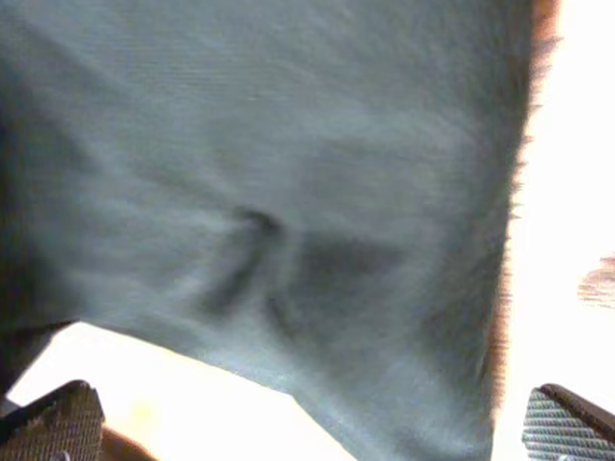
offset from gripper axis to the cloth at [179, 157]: Left 4 cm, up 3 cm
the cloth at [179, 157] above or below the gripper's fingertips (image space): Above
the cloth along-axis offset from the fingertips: 6 cm
